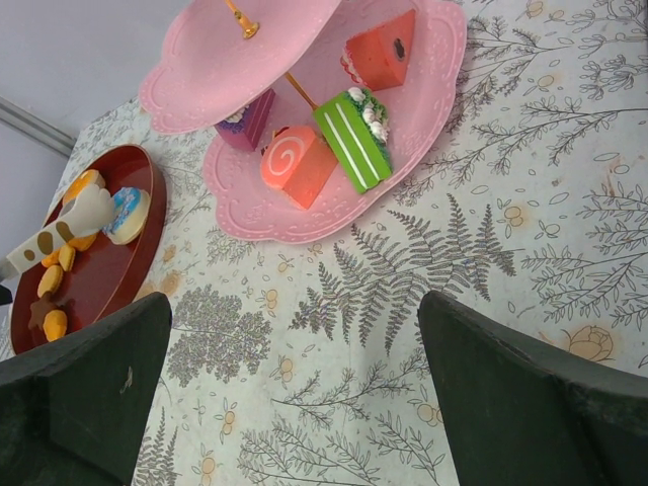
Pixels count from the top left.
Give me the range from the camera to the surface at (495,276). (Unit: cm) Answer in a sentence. The camera sees the surface at (495,276) at a depth of 25.3 centimeters.
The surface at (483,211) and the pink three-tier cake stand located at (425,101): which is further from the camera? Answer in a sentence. Of the two, the surface at (483,211) and the pink three-tier cake stand located at (425,101), the farther is the pink three-tier cake stand located at (425,101).
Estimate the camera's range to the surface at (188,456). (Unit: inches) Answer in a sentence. The distance between the lens and the surface at (188,456) is 12.8 inches.
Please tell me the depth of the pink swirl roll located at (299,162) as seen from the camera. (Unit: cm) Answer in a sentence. The camera is separated from the pink swirl roll located at (299,162) by 33.3 centimeters.
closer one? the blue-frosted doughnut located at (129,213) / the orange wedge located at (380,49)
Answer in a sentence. Comparing how far the blue-frosted doughnut located at (129,213) and the orange wedge located at (380,49) are from the camera, the nearer is the orange wedge.
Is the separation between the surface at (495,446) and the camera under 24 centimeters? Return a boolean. true
